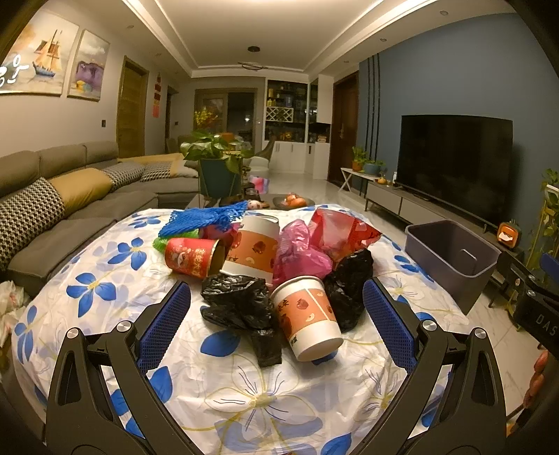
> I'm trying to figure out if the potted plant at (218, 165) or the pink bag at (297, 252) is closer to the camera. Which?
The pink bag.
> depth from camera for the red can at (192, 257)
0.291 m.
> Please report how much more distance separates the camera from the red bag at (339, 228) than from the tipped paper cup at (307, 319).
0.095 m.
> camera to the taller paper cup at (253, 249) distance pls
0.257 m.
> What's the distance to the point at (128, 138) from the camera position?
2.460 m.
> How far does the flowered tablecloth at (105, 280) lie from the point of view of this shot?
0.247 m.
